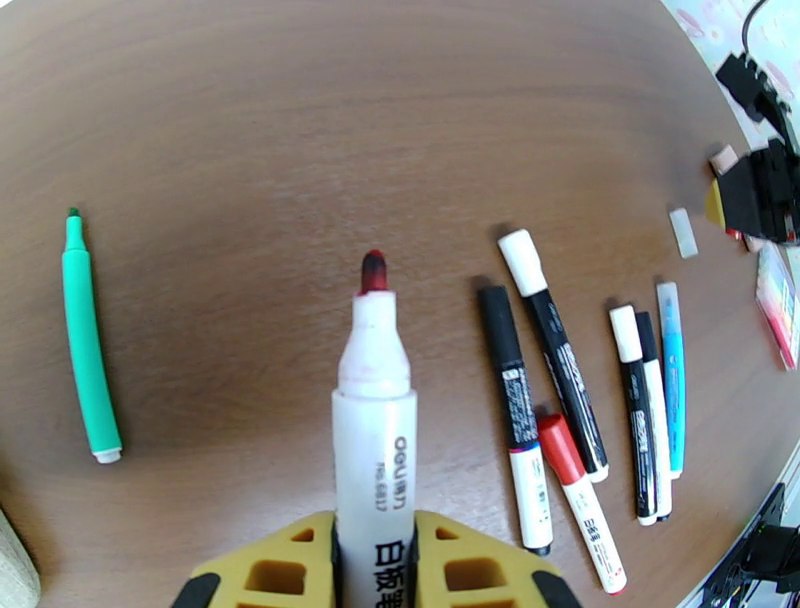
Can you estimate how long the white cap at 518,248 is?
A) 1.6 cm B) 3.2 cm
B
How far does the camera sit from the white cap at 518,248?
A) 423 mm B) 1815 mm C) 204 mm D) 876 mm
C
